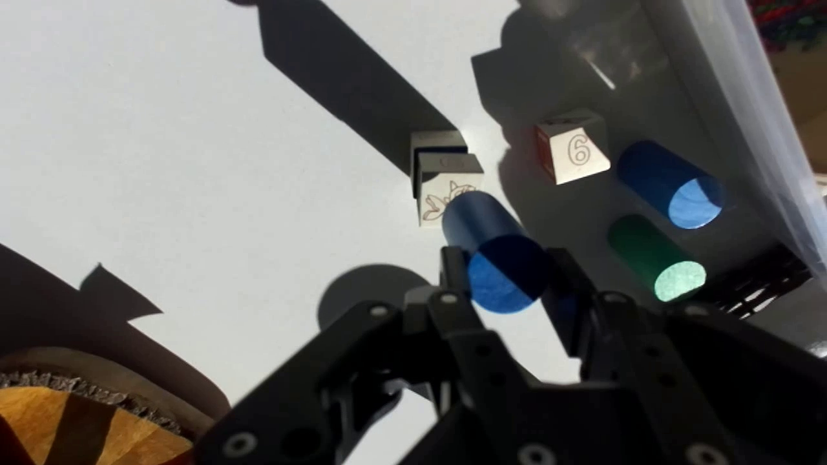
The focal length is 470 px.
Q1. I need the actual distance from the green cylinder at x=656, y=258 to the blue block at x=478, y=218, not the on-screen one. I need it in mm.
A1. The vector from the green cylinder at x=656, y=258 to the blue block at x=478, y=218 has a length of 141 mm.

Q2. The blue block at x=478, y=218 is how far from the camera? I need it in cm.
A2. Relative to the camera, the blue block at x=478, y=218 sits at a depth of 18.2 cm.

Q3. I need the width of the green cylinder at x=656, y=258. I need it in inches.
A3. The true width of the green cylinder at x=656, y=258 is 1.1 in.

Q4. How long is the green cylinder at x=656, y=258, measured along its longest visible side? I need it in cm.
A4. From one end to the other, the green cylinder at x=656, y=258 is roughly 6.3 cm.

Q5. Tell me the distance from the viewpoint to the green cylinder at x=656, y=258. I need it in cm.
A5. The range from the camera to the green cylinder at x=656, y=258 is 26.7 cm.

